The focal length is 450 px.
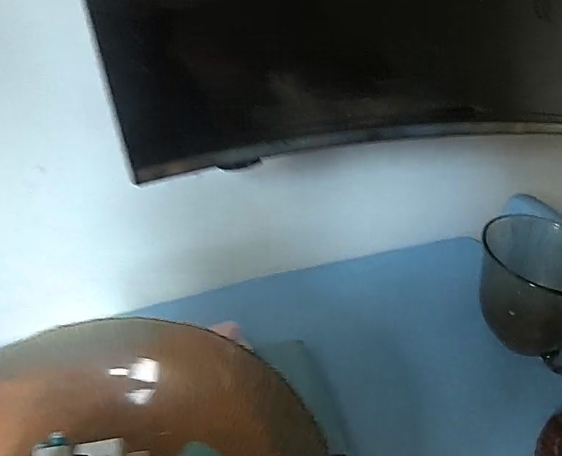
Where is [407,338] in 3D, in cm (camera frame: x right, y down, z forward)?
(10.0, 8.0, 33.3)

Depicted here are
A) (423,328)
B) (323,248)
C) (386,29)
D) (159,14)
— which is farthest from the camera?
(323,248)

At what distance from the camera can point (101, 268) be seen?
35.9 centimetres

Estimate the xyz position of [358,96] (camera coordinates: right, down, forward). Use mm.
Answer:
(47, -78, 257)

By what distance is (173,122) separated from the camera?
0.767ft

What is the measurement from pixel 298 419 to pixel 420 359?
0.483ft

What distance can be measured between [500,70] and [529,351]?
20.0cm

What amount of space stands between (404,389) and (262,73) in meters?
0.221

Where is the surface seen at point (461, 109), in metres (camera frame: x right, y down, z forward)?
(0.121, -0.084, 0.280)

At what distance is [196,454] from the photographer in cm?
21.8

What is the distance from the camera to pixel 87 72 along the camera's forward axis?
0.885 ft

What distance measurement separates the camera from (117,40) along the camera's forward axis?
19.8 cm

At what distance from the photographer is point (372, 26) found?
232 mm

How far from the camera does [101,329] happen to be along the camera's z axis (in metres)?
0.268

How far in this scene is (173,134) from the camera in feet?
0.780

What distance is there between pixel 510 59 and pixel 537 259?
0.168 meters

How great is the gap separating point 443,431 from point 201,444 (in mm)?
158

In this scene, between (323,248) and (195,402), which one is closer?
(195,402)

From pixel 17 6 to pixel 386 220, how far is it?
33.9 centimetres

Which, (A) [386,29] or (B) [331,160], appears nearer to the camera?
(A) [386,29]

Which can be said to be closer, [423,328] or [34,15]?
[34,15]

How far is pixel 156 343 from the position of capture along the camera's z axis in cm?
26.4

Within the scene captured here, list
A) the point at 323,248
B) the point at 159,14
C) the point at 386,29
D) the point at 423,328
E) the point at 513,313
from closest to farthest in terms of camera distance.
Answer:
the point at 159,14 < the point at 386,29 < the point at 513,313 < the point at 423,328 < the point at 323,248
